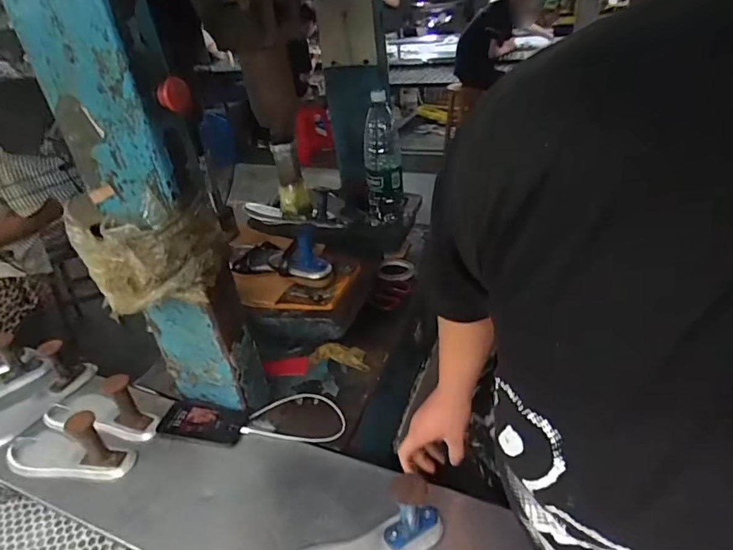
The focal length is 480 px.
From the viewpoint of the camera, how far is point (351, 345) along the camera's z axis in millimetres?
1070

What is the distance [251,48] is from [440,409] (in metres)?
0.599

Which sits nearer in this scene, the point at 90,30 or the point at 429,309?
the point at 90,30

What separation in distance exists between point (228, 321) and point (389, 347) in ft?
1.516

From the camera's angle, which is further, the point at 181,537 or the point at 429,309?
the point at 429,309

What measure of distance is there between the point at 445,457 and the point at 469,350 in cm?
24.7

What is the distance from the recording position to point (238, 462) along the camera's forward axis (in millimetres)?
757

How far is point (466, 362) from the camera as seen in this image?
1.840ft

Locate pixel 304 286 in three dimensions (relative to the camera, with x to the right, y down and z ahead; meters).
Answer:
(-0.119, 0.024, 0.926)

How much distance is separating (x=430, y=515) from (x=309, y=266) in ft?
1.612

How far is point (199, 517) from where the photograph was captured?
67.4 centimetres

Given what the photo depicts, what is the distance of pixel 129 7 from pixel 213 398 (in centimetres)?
60.5

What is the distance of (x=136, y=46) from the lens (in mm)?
561

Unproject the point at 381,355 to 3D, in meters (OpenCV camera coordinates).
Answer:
(0.031, 0.170, 1.000)

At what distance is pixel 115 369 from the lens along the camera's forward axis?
2.439 m

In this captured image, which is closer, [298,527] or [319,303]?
[298,527]

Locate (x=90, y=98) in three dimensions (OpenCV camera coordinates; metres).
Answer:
(-0.332, -0.211, 0.590)

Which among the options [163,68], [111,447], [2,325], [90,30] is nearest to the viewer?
[90,30]

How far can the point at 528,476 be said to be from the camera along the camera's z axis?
0.269m

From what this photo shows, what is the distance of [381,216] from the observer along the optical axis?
121.8 centimetres

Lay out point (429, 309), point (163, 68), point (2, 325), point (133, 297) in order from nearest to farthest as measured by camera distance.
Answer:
1. point (163, 68)
2. point (133, 297)
3. point (429, 309)
4. point (2, 325)

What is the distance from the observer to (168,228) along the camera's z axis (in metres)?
0.623

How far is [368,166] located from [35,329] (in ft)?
6.242
